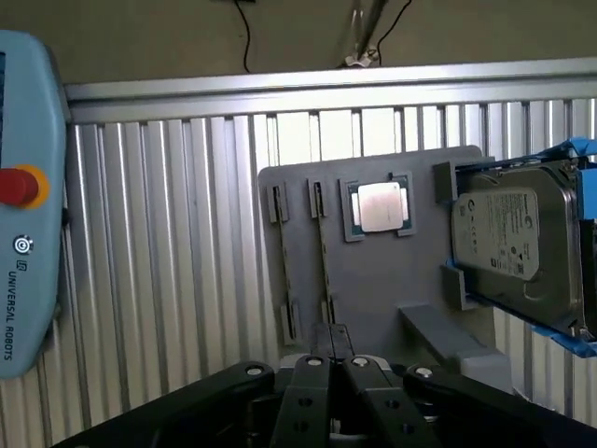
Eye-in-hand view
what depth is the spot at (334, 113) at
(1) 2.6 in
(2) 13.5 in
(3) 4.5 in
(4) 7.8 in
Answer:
(2)
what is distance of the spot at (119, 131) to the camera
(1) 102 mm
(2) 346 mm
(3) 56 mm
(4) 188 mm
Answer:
(2)
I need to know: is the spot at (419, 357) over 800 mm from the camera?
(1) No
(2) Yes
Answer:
(1)
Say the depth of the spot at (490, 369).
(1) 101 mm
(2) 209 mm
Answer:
(2)
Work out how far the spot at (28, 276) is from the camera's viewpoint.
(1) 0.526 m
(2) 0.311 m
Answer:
(2)
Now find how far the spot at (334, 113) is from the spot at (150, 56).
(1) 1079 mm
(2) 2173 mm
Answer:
(1)
